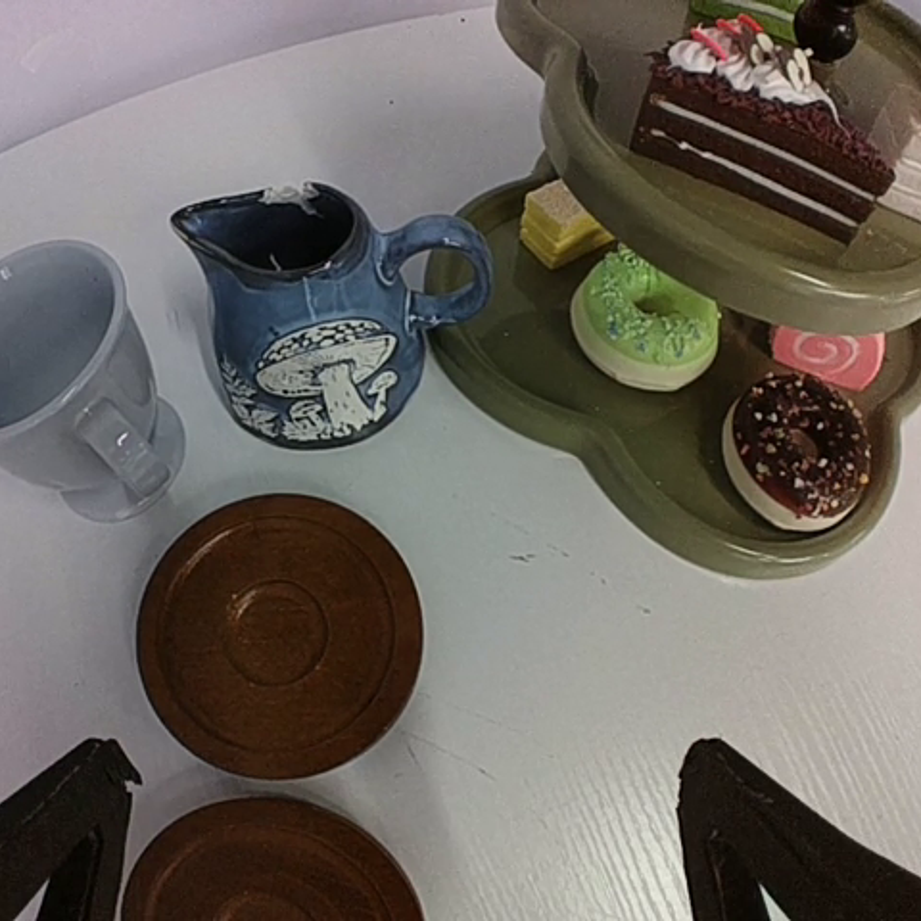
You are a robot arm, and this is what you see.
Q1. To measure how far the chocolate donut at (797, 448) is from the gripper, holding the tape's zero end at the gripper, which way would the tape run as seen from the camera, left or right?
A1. right

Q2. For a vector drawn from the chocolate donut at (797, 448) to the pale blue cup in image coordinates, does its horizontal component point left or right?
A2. left

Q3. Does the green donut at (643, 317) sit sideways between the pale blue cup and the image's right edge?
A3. yes

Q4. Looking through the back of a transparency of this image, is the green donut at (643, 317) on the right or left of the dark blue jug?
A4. left

